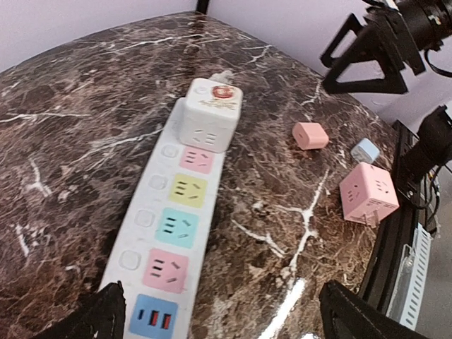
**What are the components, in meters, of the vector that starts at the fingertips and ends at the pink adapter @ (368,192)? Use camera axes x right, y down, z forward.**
(0.179, -0.027, 0.165)

